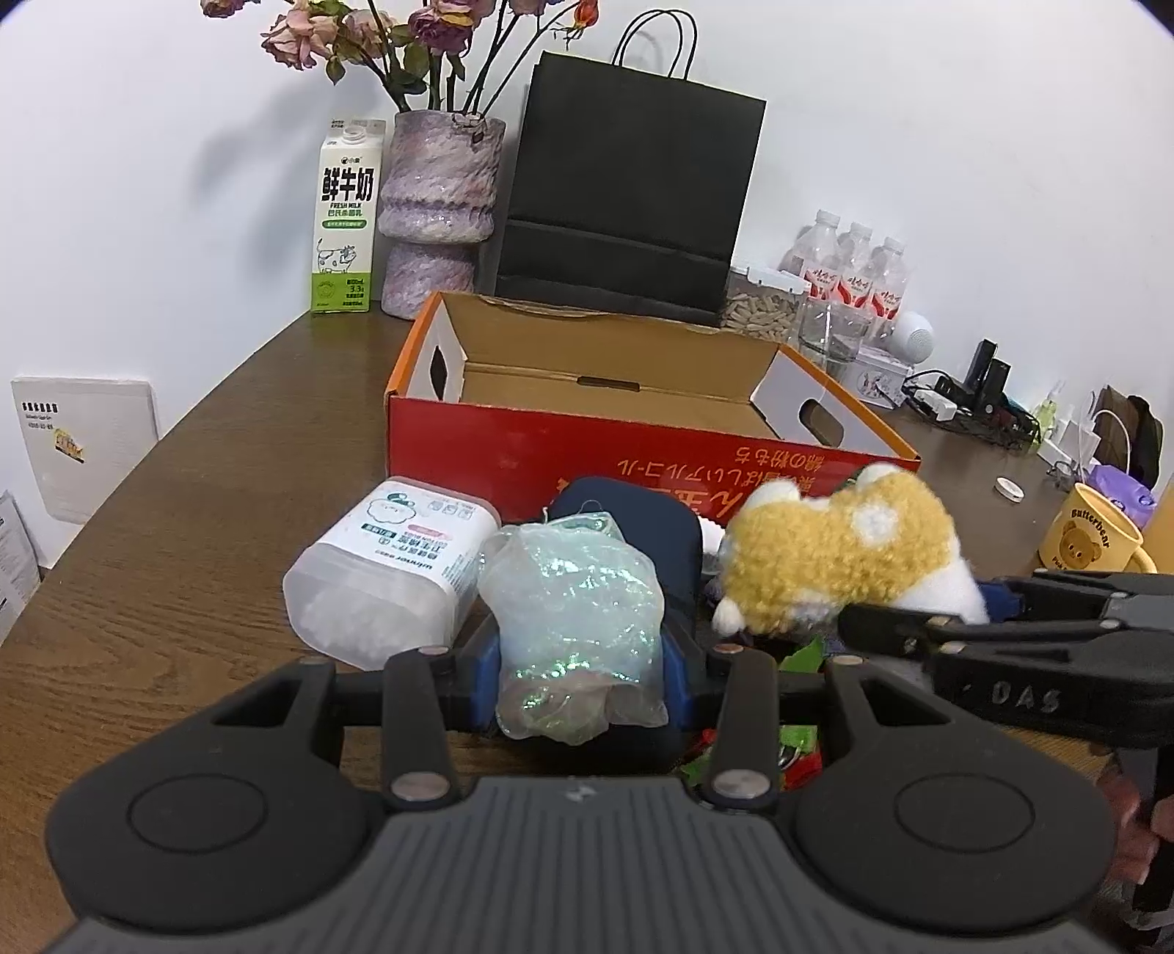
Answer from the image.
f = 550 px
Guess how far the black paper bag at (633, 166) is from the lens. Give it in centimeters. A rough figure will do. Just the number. 51
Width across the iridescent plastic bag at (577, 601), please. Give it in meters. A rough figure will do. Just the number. 0.04
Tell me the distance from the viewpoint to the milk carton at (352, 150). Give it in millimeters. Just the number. 478
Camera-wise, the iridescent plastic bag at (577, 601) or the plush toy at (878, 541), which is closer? iridescent plastic bag
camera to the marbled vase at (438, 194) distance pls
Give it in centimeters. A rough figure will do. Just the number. 49
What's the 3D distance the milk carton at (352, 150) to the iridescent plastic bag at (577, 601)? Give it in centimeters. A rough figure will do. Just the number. 59
